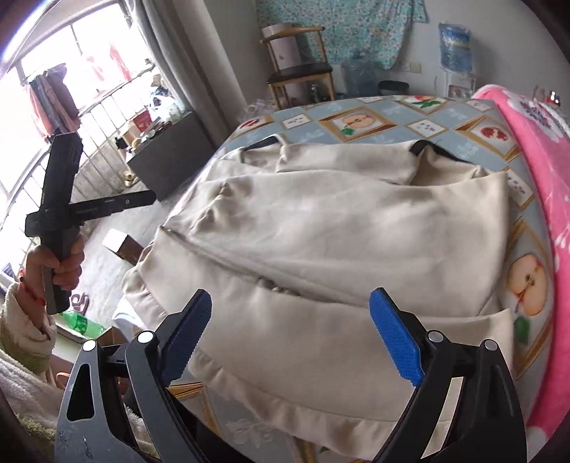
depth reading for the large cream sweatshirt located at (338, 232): 23.3 centimeters.
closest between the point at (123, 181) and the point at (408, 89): The point at (408, 89).
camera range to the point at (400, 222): 21.5 centimeters.
